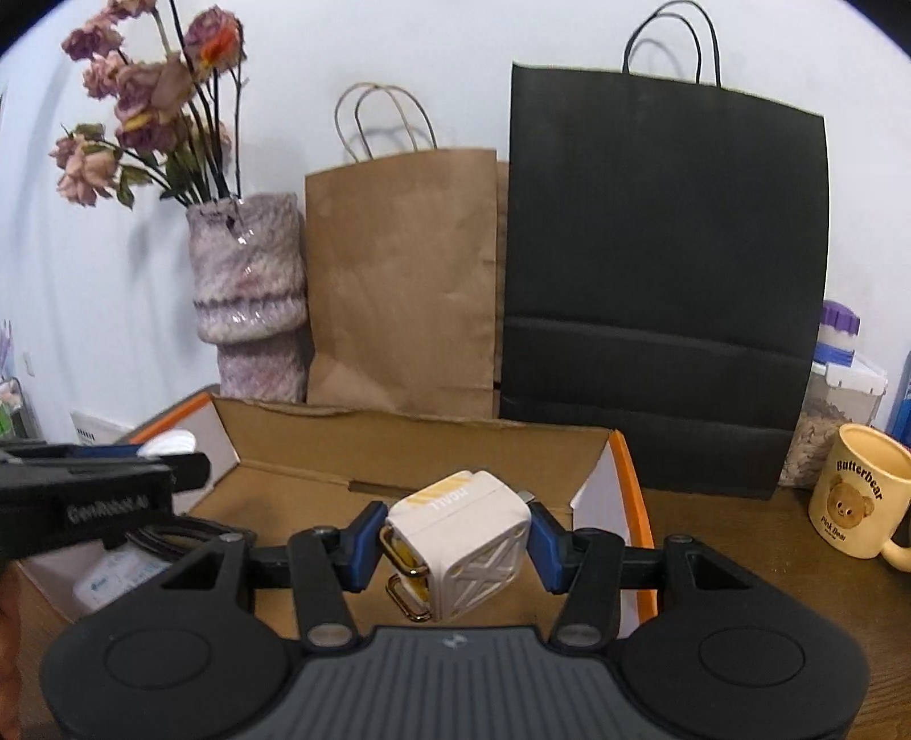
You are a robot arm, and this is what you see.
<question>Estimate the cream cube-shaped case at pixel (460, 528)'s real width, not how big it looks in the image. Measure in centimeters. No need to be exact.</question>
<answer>4 cm</answer>
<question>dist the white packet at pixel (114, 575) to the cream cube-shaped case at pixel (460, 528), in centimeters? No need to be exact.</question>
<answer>20 cm</answer>
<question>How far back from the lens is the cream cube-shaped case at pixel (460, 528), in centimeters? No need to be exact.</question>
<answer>12 cm</answer>
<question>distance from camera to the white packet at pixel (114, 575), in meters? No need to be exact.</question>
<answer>0.16 m</answer>
